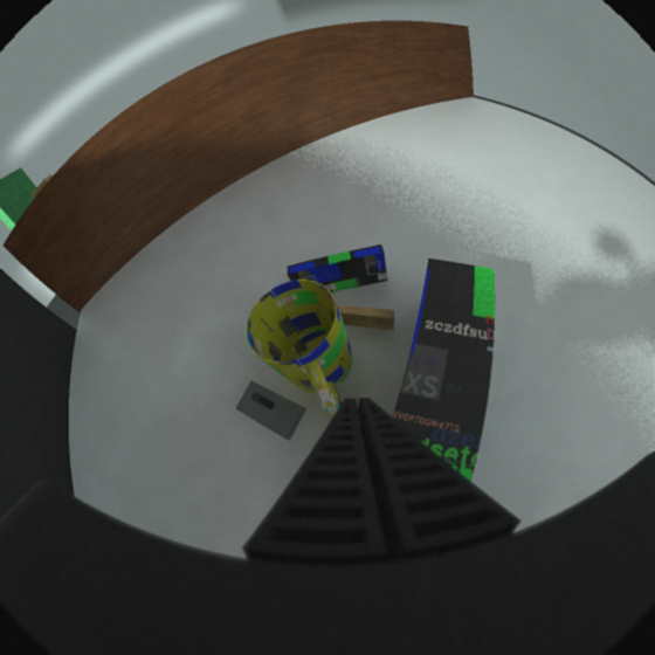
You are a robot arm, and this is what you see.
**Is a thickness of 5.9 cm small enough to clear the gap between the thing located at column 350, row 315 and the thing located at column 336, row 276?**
No

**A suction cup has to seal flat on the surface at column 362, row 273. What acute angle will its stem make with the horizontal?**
0°

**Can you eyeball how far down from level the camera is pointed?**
56°

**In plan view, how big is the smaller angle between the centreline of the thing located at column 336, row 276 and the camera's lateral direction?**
4°

